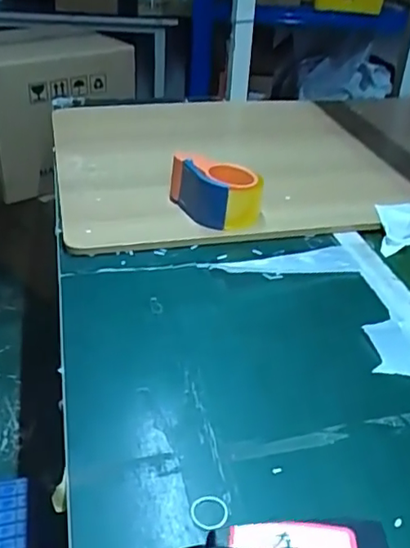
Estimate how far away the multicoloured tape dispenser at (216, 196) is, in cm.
89.7
